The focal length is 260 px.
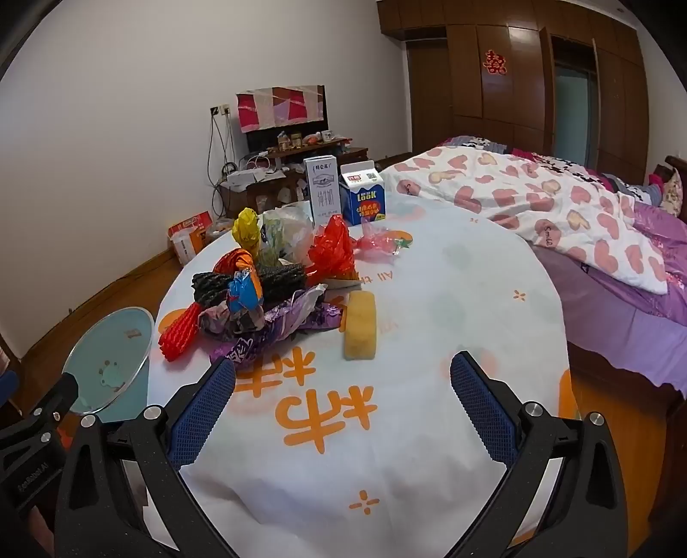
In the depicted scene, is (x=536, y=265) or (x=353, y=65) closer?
(x=536, y=265)

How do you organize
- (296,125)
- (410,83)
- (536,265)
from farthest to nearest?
(410,83) → (296,125) → (536,265)

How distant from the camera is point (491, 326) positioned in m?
0.244

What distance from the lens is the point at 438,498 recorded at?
0.124 m

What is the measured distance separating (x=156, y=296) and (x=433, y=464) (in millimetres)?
1795

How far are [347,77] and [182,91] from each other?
1.928 m

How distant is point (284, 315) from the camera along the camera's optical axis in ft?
0.791

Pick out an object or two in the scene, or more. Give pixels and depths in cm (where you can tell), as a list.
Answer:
- heart-print quilt [536,201]: 69.6 cm
- dark net [284,281]
- yellow sponge [360,326]: 24.2 cm
- red plastic bag [332,251]: 28.8 cm
- bed [601,240]
- yellow wrapper [245,229]: 27.0 cm

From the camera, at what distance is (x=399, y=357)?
235mm

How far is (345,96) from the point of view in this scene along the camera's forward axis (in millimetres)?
2536

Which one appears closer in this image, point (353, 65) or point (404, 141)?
point (353, 65)

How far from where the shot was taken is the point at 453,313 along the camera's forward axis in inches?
10.72

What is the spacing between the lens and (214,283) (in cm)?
24.6

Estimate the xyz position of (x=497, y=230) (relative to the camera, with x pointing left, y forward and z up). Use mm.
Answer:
(-282, 409, 92)

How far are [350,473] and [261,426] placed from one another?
0.257 ft

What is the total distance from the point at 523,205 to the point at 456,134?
3085 millimetres

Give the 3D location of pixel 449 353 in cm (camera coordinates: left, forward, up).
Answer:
(-10.3, 22.8, -6.7)

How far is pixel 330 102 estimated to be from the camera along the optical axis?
7.952ft
